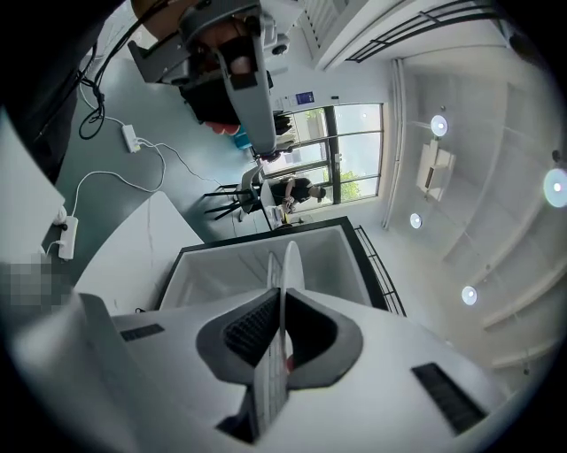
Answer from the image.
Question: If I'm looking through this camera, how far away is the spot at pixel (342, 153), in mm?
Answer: 3891

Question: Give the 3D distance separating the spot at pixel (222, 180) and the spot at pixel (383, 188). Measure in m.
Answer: 5.329

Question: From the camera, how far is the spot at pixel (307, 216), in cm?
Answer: 503.5

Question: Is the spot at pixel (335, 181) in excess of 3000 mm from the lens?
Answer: Yes.

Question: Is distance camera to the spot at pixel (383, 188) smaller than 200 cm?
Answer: No.

